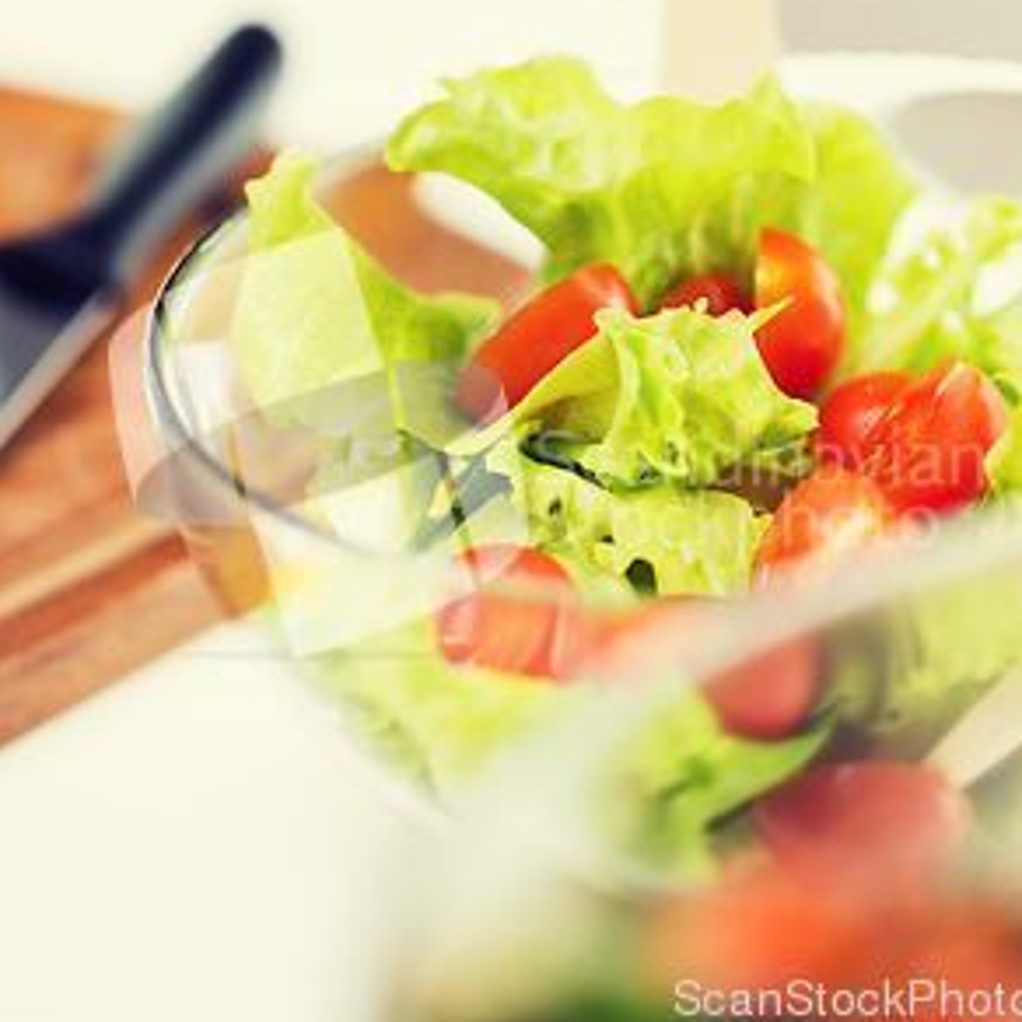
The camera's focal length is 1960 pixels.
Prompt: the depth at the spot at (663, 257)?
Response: 48.4 centimeters

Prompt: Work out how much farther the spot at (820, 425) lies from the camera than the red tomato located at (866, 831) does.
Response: 17.2 centimeters

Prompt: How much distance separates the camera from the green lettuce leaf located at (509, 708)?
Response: 32.9 centimeters

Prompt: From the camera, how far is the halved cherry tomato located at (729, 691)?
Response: 24.7 centimeters

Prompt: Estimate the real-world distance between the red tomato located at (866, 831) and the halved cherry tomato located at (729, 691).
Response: 4.9 centimeters

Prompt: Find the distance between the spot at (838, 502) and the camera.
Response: 39.2 centimeters

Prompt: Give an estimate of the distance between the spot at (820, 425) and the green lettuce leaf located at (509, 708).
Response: 15.2 centimeters

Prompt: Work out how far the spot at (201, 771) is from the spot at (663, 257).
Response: 17.1 centimeters

